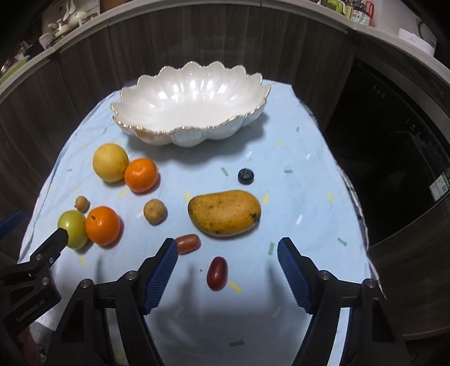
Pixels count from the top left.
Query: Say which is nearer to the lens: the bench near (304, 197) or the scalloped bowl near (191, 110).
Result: The bench.
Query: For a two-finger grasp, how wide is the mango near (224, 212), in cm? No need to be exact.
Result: Around 5cm.
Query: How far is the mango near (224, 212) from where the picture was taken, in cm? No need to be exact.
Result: Around 17cm.
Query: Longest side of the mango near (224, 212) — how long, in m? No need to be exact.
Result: Around 0.07m.
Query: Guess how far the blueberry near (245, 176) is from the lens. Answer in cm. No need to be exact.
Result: Around 22cm.
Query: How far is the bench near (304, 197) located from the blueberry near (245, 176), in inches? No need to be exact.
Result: Around 3in.
